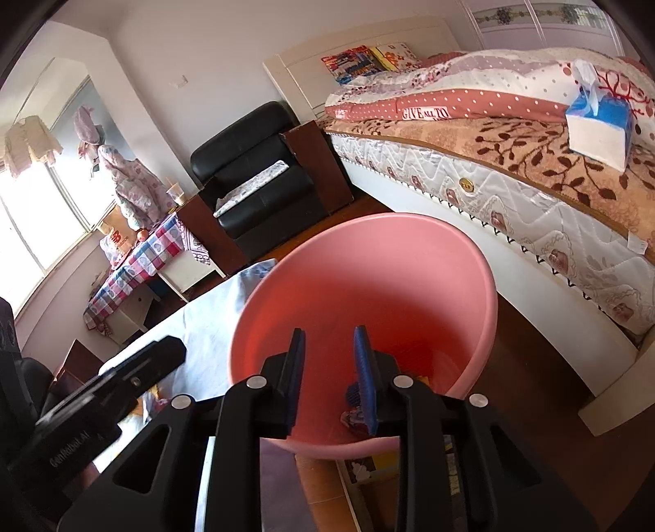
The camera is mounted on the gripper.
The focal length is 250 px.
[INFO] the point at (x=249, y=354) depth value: 21.8 centimetres
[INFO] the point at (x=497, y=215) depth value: 41.1 centimetres
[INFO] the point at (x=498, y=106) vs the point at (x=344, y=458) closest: The point at (x=344, y=458)
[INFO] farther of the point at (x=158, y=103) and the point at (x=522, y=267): The point at (x=158, y=103)
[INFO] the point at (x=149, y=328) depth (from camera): 160.9 centimetres
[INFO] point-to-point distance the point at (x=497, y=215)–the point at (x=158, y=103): 226.4 centimetres
